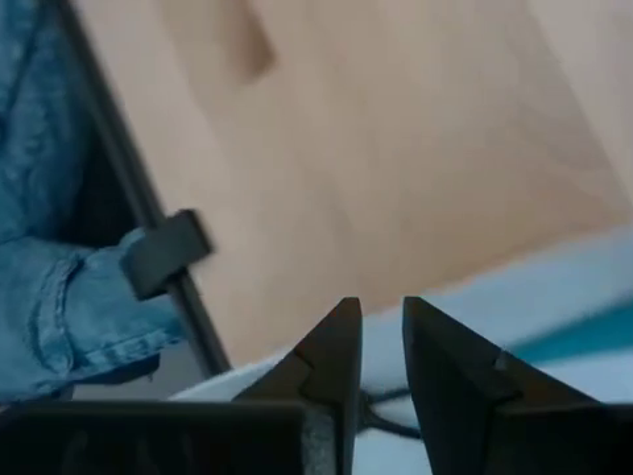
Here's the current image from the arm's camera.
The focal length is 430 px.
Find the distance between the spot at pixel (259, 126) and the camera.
It's 18.5 cm away.

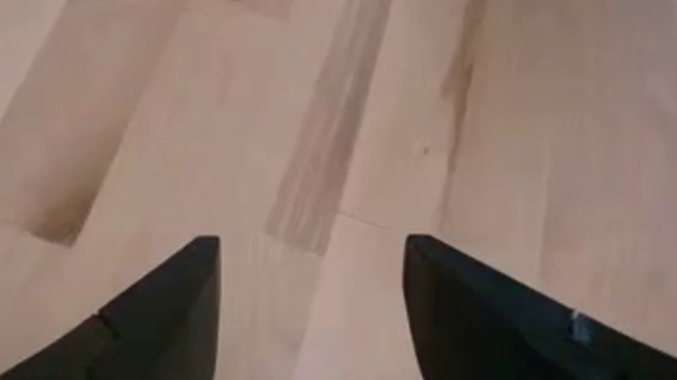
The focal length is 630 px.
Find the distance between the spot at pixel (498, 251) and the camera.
It's 28.6 cm away.

